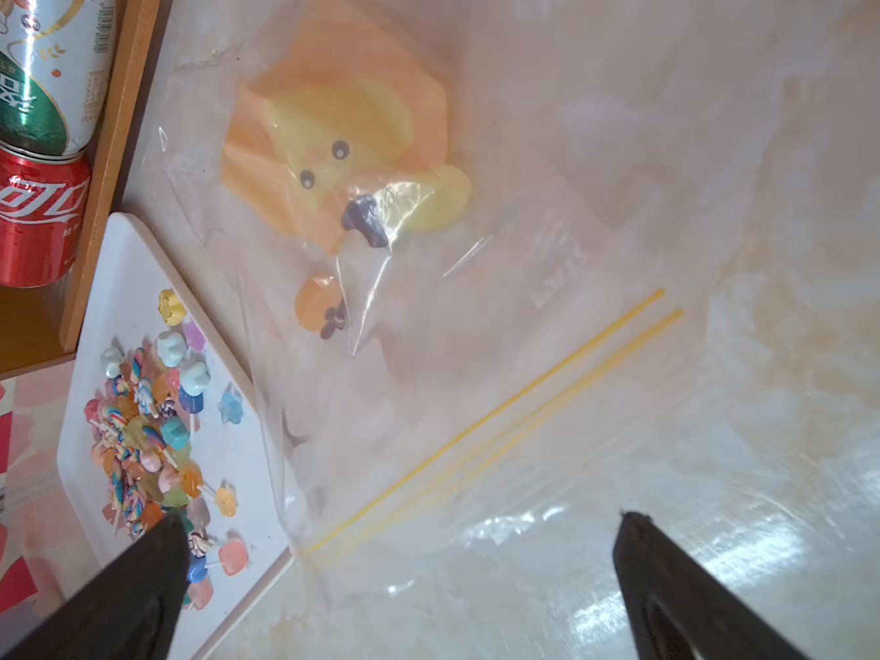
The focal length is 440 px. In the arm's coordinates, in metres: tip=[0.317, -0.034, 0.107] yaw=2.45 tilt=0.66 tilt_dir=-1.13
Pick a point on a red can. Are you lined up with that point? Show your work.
Red can: pixel (29, 193)
Going straight down, the gripper lands at: (543, 386)
Offset right in the picture ~ -0.331 m
Offset up in the picture ~ 0.067 m
Picture right, in the arm's axes = (cos(yaw), sin(yaw)) = (cos(2.45), sin(2.45)) = (-0.770, 0.638)
Picture up, in the arm's axes = (-sin(yaw), cos(yaw)) = (-0.638, -0.770)
Move = offset right * picture right + offset up * picture up = -0.331 * (-0.770, 0.638) + 0.067 * (-0.638, -0.770) = (0.212, -0.263) m
New position = tip + move = (0.317, -0.034) + (0.212, -0.263) = (0.529, -0.297) m
Distance to move = sqrt(0.212**2 + (-0.263)**2) = 0.338 m
Lined up (within 0.02 m)? 0.338 >= 0.02, so no
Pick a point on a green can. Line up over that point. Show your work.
Green can: pixel (42, 7)
Going straight down, the gripper lands at: (543, 386)
Offset right in the picture ~ -0.259 m
Offset up in the picture ~ 0.159 m
Picture right, in the arm's axes = (cos(yaw), sin(yaw)) = (cos(2.45), sin(2.45)) = (-0.770, 0.638)
Picture up, in the arm's axes = (-sin(yaw), cos(yaw)) = (-0.638, -0.770)
Move = offset right * picture right + offset up * picture up = -0.259 * (-0.770, 0.638) + 0.159 * (-0.638, -0.770) = (0.098, -0.288) m
New position = tip + move = (0.317, -0.034) + (0.098, -0.288) = (0.415, -0.322) m
Distance to move = sqrt(0.098**2 + (-0.288)**2) = 0.304 m
Lined up to begin with (within 0.02 m)? 0.304 >= 0.02, so no
